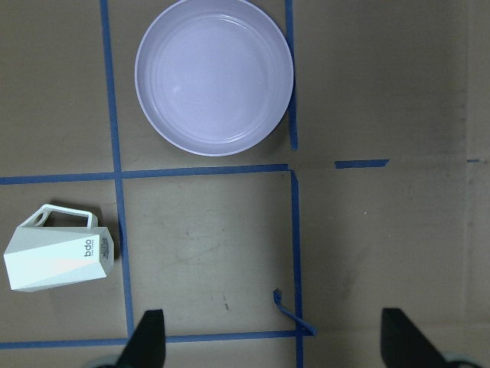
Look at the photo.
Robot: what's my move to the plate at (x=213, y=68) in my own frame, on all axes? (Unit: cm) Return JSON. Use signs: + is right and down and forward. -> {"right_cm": -5.7, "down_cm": -17.7, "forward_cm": 32.3}
